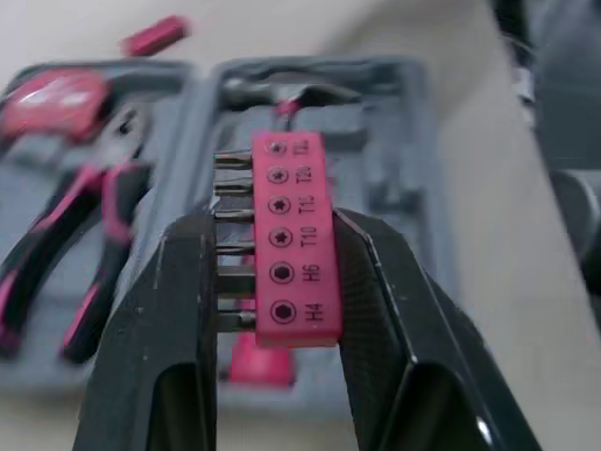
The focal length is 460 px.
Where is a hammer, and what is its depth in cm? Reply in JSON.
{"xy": [292, 91], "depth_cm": 26.3}
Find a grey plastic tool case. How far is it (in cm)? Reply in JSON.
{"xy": [381, 141], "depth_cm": 24.8}
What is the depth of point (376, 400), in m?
0.07
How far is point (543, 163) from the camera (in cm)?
24.0
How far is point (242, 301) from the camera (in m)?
0.09
